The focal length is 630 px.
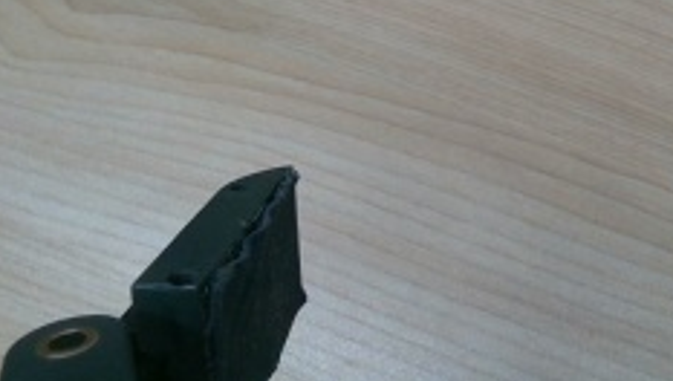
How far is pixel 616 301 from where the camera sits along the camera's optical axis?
151 mm

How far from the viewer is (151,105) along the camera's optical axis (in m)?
0.204

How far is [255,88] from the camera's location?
0.663ft

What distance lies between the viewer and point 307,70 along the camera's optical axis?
0.204 metres

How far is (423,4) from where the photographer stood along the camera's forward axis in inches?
8.41

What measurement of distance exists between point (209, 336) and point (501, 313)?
0.329 feet

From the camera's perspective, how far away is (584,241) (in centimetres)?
16.1

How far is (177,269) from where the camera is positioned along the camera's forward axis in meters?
0.074

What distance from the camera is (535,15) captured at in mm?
205

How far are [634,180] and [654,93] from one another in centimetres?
3.5

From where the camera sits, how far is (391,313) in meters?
0.158

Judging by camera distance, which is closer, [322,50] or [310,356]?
[310,356]

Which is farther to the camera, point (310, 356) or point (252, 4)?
point (252, 4)

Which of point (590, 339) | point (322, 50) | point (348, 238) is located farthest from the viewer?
point (322, 50)

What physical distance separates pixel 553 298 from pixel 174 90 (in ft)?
0.428

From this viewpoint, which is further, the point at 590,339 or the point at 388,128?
the point at 388,128

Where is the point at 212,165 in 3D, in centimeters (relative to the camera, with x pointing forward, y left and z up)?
(18.9, 3.5, 0.7)

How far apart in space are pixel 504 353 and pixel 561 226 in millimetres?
39

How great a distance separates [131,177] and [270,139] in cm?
4.0

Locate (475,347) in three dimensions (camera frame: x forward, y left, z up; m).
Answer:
(0.150, -0.034, -0.038)

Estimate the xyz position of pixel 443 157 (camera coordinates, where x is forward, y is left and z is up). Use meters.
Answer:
(0.180, -0.031, 0.010)

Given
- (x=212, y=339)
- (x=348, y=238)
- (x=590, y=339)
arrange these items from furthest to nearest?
(x=348, y=238), (x=590, y=339), (x=212, y=339)

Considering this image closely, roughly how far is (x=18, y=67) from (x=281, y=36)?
84 millimetres
